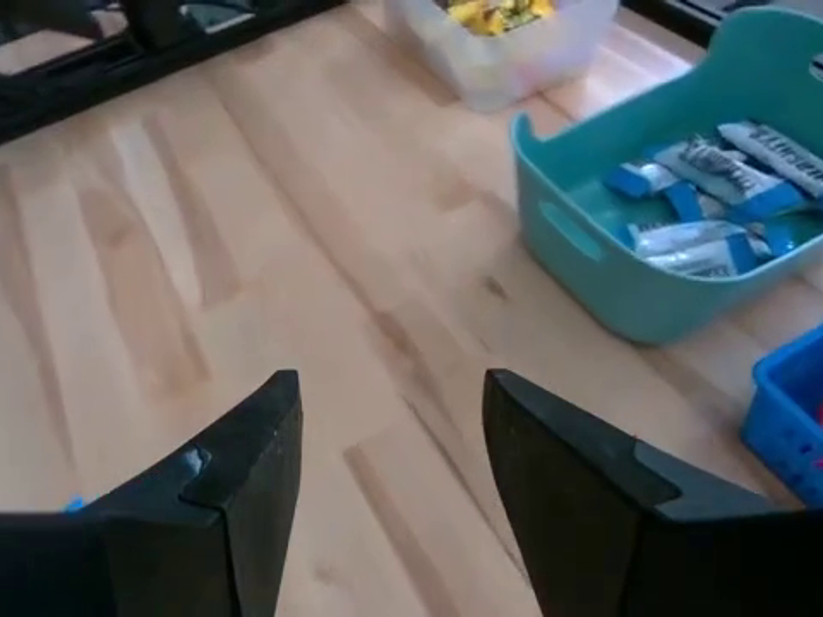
**Question:** Does the teal bin near (755, 79) appear to the left of the jaws? Reply YES or NO.
**Answer:** NO

**Question:** Looking at the photo, should the gripper move up or down to decrease its distance from the teal bin near (755, 79)?
**Answer:** up

